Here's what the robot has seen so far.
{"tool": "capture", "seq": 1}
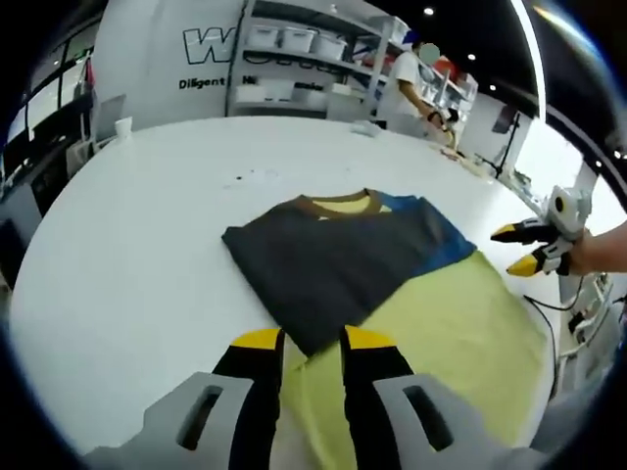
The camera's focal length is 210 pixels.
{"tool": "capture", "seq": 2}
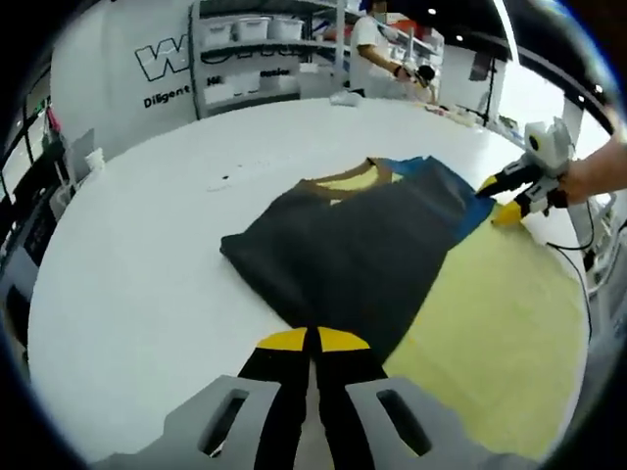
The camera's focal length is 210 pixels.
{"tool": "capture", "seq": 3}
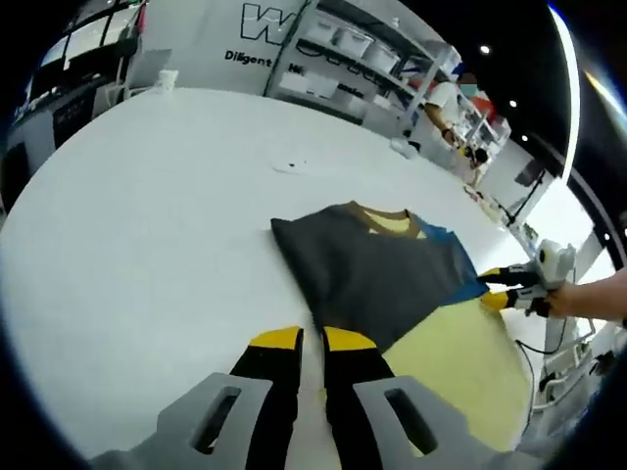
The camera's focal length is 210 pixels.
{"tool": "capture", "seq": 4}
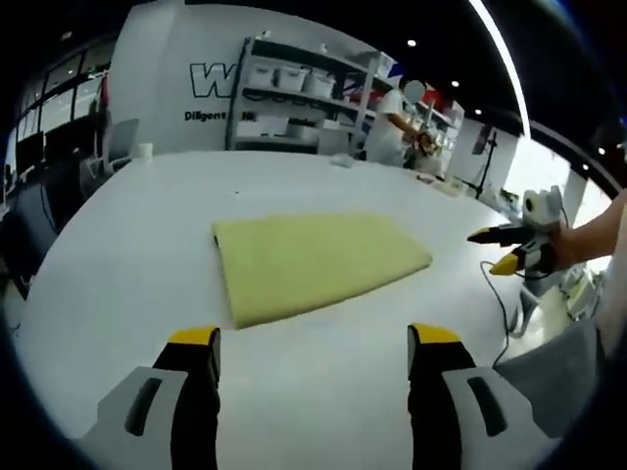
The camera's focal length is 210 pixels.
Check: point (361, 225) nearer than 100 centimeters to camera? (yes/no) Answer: Yes
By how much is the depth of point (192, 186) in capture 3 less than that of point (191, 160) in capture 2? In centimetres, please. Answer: 12.8 centimeters
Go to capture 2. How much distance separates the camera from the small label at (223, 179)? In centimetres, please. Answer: 26.1 centimeters
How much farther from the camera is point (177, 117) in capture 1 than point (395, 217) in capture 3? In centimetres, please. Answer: 132.8 centimeters
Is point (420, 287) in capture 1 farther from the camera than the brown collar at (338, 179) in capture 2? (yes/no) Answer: No
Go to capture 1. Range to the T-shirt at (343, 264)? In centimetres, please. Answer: 20.5 centimeters
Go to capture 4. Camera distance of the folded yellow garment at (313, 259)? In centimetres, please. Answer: 31.9 centimeters
